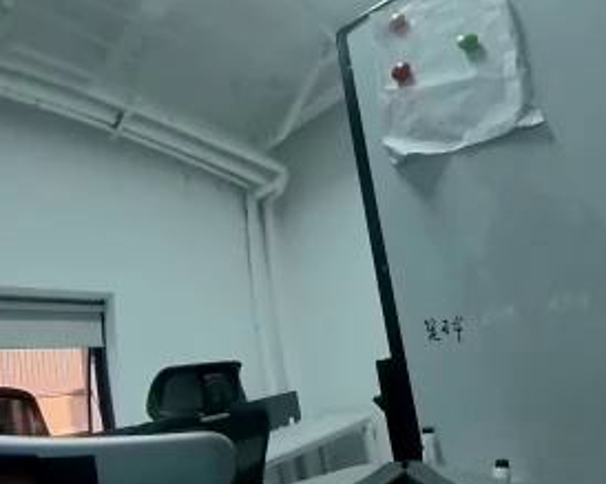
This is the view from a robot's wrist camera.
I want to know how far the spot at (439, 396) is from the camera. I need it in inches. Format: JSON -> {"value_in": 13.1}
What is the true 3D distance from the spot at (370, 440) to the spot at (257, 91) in inches? Format: JSON -> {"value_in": 120.5}
How distant is the spot at (598, 45) from the spot at (107, 308) in inches? Format: JSON -> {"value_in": 98.6}
Between the spot at (107, 308) and the spot at (598, 45), what's closest to the camera? Format: JSON -> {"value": "spot at (598, 45)"}
Say how far the spot at (228, 379) is from the spot at (439, 396). I need it in inches. Format: JSON -> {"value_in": 35.4}
Find the distance between the spot at (523, 361) and the camera. I need it in inches. Format: JSON -> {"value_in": 10.8}
For this photo, is the spot at (228, 379) or the spot at (257, 91) closer to the camera? Format: JSON -> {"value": "spot at (228, 379)"}
